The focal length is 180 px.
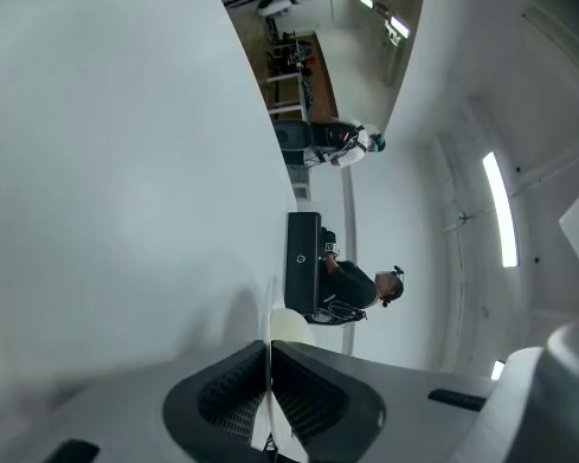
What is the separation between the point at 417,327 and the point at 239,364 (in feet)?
10.645

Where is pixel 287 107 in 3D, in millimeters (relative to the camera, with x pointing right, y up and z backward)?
(6, 2269, -2996)

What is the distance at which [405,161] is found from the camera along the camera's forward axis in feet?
9.509

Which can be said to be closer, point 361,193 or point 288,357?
point 288,357

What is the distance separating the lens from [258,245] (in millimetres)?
224

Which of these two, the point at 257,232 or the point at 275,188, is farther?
the point at 275,188

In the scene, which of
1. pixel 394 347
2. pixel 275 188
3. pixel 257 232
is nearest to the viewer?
pixel 257 232

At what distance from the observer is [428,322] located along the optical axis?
7.308 ft

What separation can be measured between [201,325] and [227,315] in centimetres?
3.7

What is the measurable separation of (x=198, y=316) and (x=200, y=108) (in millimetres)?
147

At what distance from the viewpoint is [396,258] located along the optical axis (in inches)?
100.63

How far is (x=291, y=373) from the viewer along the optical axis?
2.89 inches

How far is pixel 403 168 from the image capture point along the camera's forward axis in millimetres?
2875

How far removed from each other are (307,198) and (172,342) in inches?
115.60

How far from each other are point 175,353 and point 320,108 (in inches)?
160.32

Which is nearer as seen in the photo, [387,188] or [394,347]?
[394,347]

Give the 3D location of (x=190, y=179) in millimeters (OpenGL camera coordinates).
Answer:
(-61, 34, -101)

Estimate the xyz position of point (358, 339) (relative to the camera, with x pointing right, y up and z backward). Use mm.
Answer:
(1061, -1559, -2315)

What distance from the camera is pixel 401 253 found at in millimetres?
2561

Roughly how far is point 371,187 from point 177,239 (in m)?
3.207

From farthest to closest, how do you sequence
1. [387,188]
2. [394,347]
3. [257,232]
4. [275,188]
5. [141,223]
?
[387,188]
[394,347]
[275,188]
[257,232]
[141,223]

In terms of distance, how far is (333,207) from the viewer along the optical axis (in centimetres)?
289.8

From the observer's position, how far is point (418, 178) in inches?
110.42
